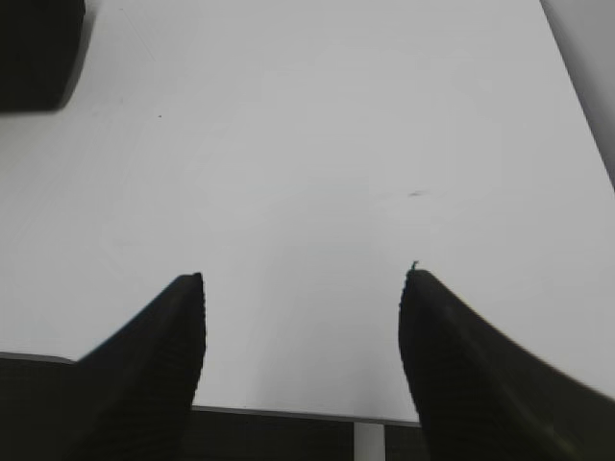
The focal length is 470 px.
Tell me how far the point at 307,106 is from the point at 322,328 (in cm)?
18.2

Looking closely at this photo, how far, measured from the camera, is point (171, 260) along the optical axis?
0.32 meters

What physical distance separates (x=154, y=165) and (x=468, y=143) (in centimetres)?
24.0

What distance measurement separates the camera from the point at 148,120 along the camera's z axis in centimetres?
37.5

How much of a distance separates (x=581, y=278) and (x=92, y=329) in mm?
313

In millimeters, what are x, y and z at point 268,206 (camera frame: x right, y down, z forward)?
(-29, -4, 335)

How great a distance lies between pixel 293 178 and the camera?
347 millimetres

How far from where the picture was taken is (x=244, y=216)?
1.087 ft

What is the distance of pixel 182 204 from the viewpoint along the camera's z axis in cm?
33.6

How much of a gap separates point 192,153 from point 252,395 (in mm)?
182

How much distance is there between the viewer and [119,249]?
1.046ft

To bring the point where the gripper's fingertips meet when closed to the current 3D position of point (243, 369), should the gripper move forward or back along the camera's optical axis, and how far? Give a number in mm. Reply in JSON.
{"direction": "forward", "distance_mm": 160}

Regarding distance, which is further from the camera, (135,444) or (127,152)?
(127,152)

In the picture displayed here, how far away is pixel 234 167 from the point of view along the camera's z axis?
13.84 inches

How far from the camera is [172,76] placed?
401 millimetres

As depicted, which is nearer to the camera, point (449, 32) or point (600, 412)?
point (600, 412)

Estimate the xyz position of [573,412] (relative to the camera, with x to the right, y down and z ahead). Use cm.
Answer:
(3.6, 2.7, 6.5)

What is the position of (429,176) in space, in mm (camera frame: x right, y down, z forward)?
(88, -27, 349)

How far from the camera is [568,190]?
1.133 ft

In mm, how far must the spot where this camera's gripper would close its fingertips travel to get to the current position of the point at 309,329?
178

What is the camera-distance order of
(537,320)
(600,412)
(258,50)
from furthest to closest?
(258,50) → (537,320) → (600,412)

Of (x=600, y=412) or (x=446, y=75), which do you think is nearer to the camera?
(x=600, y=412)

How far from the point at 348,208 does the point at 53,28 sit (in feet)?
0.95

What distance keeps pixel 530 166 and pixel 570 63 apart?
13.9 cm

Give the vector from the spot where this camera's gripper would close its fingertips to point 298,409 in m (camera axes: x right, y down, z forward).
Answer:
(-0.005, 0.087, 0.149)

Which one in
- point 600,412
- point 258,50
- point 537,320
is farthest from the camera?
point 258,50

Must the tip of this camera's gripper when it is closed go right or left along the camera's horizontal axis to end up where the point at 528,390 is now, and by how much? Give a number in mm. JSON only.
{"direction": "right", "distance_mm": 34}
